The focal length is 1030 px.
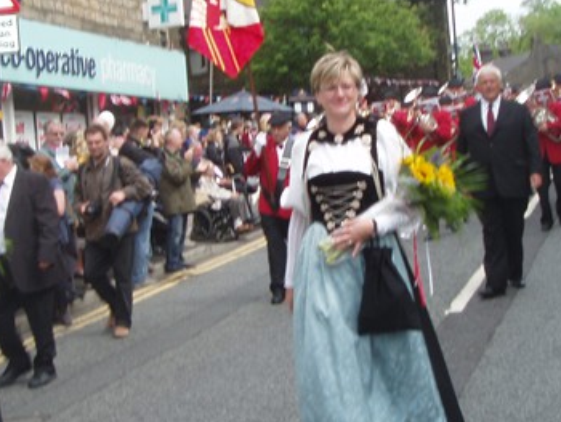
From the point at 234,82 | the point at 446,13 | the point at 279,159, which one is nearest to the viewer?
the point at 279,159

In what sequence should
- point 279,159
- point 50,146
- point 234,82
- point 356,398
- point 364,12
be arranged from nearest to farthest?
point 356,398
point 279,159
point 50,146
point 364,12
point 234,82

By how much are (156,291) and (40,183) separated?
439 cm

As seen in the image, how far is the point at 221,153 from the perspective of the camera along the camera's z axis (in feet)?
64.1

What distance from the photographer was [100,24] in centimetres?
1947

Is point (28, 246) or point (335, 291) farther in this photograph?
point (28, 246)

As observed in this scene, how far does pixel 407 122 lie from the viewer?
12.6 meters

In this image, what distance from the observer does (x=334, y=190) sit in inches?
178

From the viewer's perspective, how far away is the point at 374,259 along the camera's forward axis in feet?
14.6

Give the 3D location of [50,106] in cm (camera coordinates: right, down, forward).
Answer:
(-398, -181, 1803)

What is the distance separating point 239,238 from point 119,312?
260 inches

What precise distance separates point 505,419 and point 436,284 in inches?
181

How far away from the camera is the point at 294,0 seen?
36544 mm

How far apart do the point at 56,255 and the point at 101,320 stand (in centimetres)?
294

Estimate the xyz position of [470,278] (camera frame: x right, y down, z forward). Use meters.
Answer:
(1.90, 0.67, 10.26)

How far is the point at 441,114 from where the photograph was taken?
534 inches

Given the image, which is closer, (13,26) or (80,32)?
(13,26)

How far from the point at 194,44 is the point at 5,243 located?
8.33 meters

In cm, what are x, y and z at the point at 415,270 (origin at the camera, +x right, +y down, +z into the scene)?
(62, 27, 469)

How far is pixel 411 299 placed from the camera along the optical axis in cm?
442

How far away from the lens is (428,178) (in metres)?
4.48

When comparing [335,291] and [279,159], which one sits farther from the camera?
[279,159]

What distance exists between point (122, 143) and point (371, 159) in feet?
22.3
